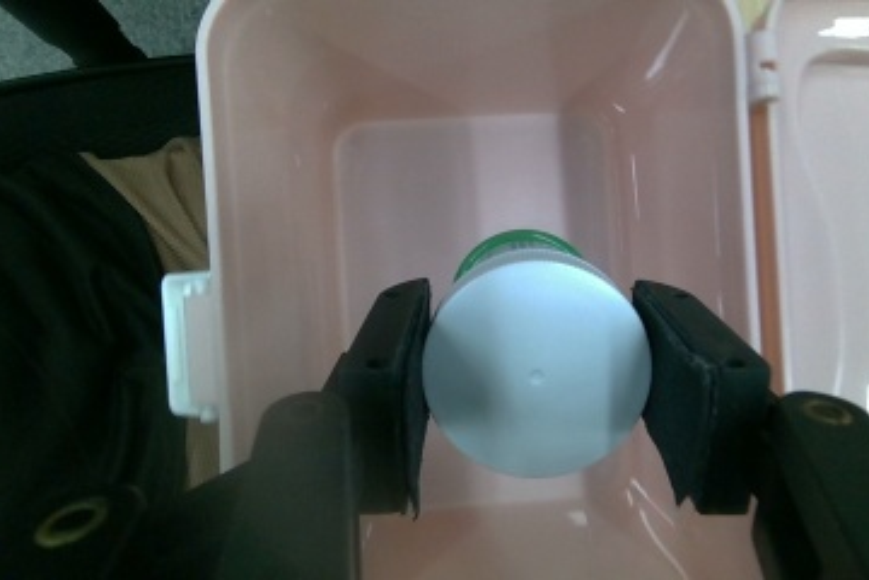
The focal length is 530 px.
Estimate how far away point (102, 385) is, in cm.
31.6
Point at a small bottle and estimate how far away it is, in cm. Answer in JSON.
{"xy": [537, 344], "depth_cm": 8.8}
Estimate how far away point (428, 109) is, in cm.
26.8
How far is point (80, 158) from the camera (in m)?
0.385
